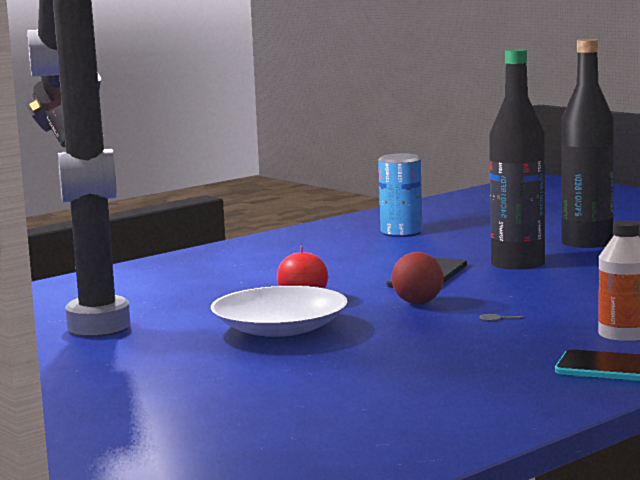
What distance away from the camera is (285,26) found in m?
6.866

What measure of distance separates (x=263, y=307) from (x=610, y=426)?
1.793ft

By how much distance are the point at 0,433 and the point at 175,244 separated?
9.696 ft

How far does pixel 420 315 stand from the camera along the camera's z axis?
175.7cm

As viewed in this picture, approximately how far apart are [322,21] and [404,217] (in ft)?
15.012

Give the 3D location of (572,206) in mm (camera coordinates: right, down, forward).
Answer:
(371, -49, 2067)

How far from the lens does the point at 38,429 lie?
948 millimetres

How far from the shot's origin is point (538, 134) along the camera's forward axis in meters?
1.930

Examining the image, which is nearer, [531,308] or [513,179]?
[531,308]

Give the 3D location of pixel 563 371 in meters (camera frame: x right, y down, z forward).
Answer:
(0.261, 0.141, 1.506)

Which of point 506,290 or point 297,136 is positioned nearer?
point 506,290

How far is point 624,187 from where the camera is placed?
2.506m

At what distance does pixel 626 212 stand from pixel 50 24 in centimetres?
101.8

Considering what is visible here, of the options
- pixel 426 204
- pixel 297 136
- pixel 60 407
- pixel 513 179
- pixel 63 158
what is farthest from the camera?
pixel 297 136

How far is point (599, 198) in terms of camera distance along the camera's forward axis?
6.740ft

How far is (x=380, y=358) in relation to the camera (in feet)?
5.225

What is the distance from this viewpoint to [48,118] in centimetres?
209.5
